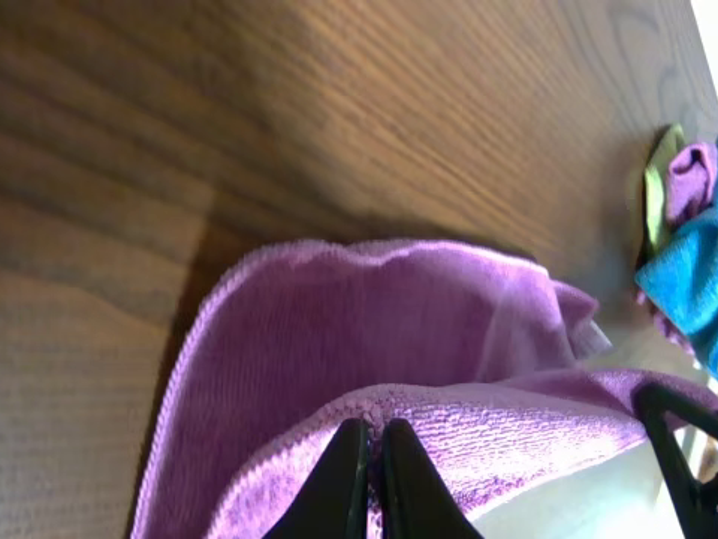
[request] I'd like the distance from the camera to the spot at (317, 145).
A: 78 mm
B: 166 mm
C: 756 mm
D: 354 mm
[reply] B
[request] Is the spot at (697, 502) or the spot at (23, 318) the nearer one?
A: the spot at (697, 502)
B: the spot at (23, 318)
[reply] B
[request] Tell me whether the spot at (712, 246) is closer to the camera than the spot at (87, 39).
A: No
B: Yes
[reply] A
